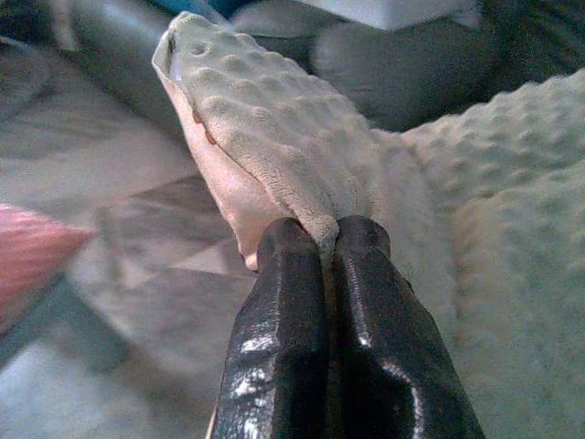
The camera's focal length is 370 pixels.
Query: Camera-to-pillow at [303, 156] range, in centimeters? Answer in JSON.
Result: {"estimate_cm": 11.0}
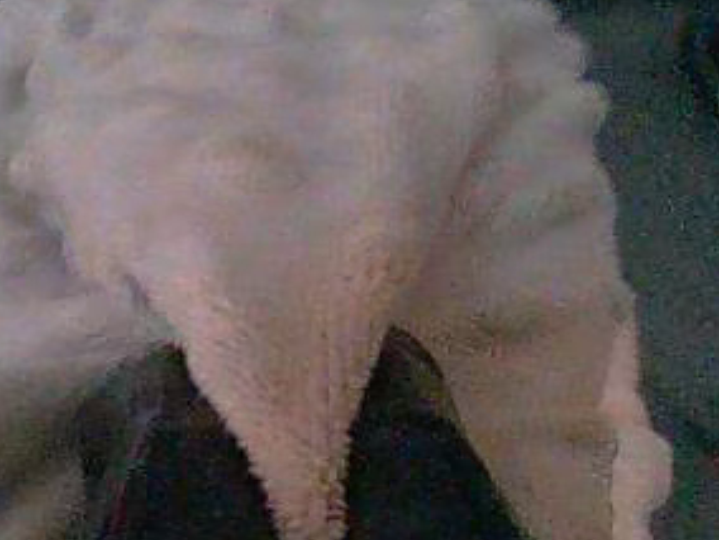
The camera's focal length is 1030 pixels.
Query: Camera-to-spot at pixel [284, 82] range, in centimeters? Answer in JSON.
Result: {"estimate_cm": 13.1}
